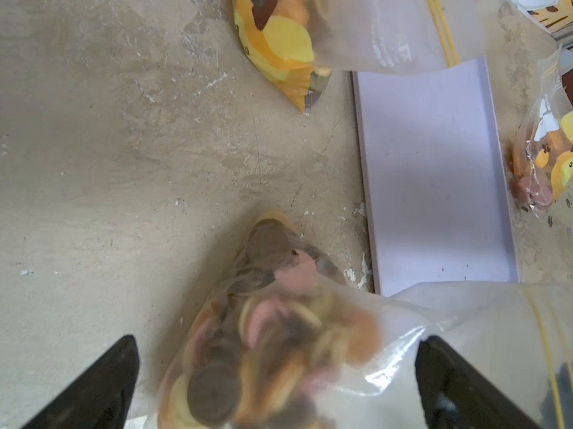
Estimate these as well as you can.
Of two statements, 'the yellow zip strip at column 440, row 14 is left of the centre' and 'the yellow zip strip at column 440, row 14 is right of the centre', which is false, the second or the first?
the first
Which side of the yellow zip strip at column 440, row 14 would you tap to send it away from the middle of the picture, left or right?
left
